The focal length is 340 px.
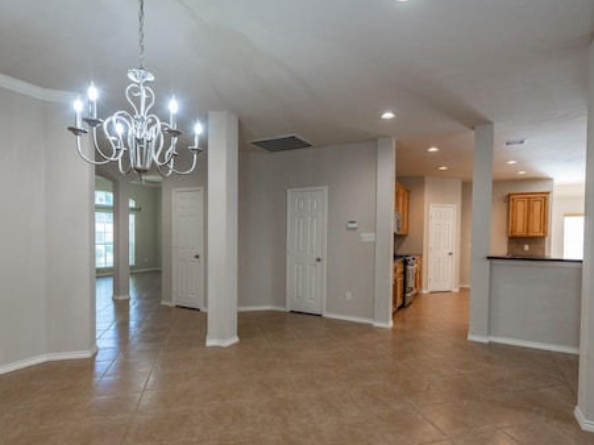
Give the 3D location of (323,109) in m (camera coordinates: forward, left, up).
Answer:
(3.92, -0.31, 1.27)

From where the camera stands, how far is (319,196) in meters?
5.58

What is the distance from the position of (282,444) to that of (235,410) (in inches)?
22.6

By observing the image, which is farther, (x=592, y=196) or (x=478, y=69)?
(x=478, y=69)

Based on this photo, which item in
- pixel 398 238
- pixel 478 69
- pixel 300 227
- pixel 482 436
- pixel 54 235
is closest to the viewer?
pixel 482 436

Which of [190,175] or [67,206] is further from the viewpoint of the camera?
[190,175]

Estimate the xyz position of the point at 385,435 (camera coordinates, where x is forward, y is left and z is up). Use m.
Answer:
(2.19, -0.60, -1.44)

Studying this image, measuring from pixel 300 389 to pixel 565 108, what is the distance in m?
4.05

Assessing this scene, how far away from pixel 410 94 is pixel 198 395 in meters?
3.42

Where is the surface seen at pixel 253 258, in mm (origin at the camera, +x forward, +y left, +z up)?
(5885, 745, -644)

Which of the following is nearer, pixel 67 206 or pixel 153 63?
pixel 153 63

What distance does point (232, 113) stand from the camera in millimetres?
4077

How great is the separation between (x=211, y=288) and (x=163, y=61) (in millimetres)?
2374

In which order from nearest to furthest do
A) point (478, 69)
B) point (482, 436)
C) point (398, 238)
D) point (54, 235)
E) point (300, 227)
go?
point (482, 436) < point (478, 69) < point (54, 235) < point (300, 227) < point (398, 238)

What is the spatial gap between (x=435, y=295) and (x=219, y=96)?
20.8 feet

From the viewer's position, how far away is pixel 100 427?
2.31 meters

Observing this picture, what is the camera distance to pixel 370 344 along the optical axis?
409 centimetres

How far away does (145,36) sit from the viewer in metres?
2.58

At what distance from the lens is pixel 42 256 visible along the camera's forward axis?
3484mm

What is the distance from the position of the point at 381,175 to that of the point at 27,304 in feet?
14.8

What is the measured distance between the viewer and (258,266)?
19.4 ft

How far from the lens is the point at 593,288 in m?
2.24

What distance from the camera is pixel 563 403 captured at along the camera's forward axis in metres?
2.58
